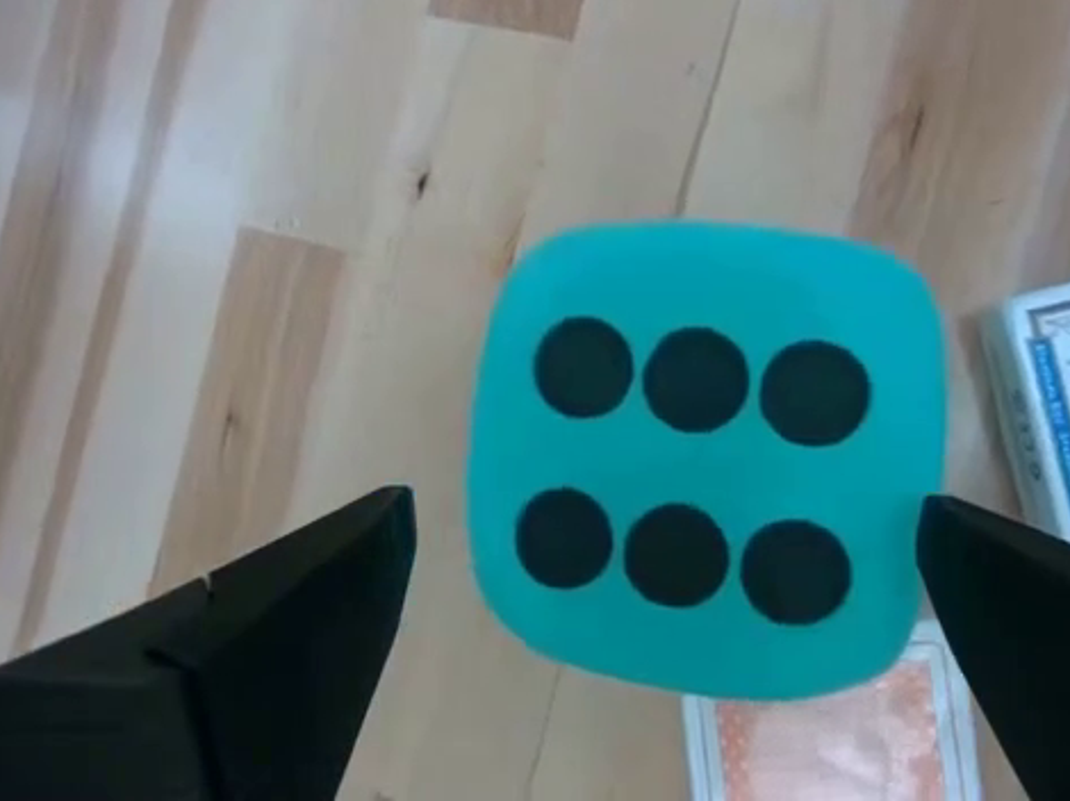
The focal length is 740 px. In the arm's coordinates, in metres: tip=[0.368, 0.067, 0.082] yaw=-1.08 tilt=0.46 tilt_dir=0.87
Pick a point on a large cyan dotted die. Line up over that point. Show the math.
Large cyan dotted die: at (706, 467)
Where the gripper would land: (673, 516)
Error right in the picture ~ 0.005 m
Error up in the picture ~ 0.007 m
Picture right, in the arm's axes = (cos(yaw), sin(yaw)) = (cos(-1.08), sin(-1.08)) = (0.471, -0.882)
Picture up, in the arm's axes = (-sin(yaw), cos(yaw)) = (0.882, 0.471)
Move = error right * picture right + error up * picture up = 0.005 * (0.471, -0.882) + 0.007 * (0.882, 0.471) = (0.009, -0.001) m
New position = tip + move = (0.368, 0.067) + (0.009, -0.001) = (0.377, 0.066) m
Length of the move = sqrt(0.009**2 + (-0.001)**2) = 0.009 m
Lined up before the move (within 0.02 m)? 0.009 < 0.02, so yes
